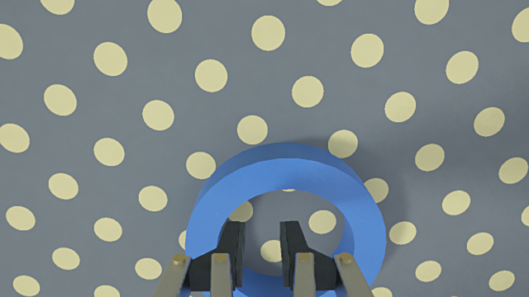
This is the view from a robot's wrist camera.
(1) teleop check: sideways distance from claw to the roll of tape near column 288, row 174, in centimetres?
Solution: About 1.3 centimetres right, I think.
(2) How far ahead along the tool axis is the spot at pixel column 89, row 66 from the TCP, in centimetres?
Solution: 4.7 centimetres from the fingertips.
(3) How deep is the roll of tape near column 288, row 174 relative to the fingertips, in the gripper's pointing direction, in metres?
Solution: 0.025 metres along the approach axis.
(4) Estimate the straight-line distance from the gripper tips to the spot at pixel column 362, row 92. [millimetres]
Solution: Estimated at 90 millimetres.
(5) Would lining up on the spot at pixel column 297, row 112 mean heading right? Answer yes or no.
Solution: yes
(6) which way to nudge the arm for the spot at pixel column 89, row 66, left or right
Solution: Confirmed: left.
